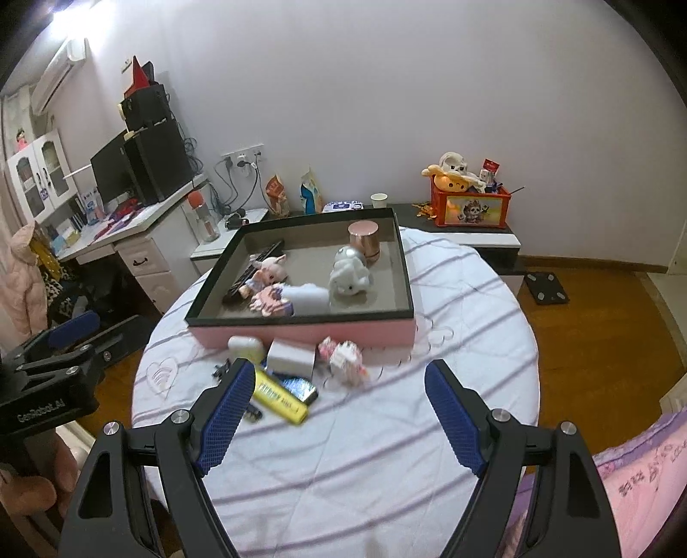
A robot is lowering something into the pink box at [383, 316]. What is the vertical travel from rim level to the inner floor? 50 mm
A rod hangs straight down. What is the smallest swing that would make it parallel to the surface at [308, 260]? 89°
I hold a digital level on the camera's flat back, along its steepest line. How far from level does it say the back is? 49°
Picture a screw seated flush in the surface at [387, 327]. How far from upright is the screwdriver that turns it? 87°
